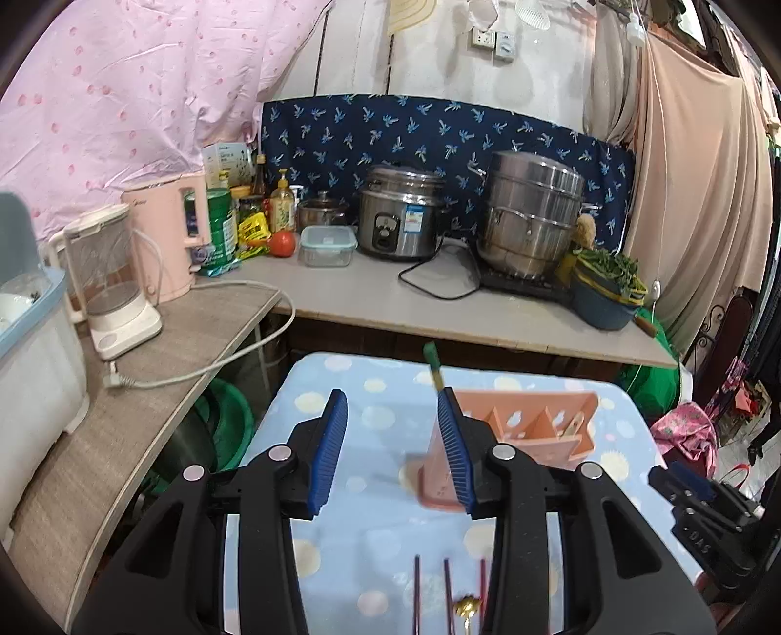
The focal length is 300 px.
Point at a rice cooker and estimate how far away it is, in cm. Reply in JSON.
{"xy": [402, 206], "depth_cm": 75.2}
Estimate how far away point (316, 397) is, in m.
0.440
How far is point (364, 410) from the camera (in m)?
0.430
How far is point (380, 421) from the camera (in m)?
0.413
